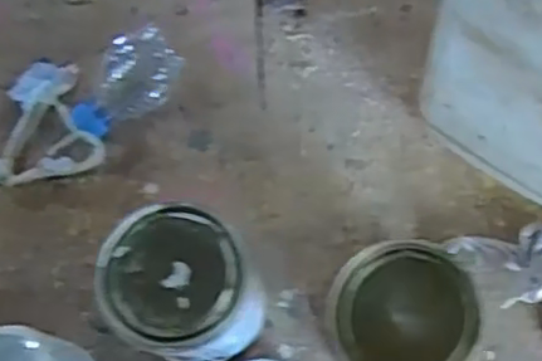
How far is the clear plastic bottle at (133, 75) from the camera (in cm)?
71.8
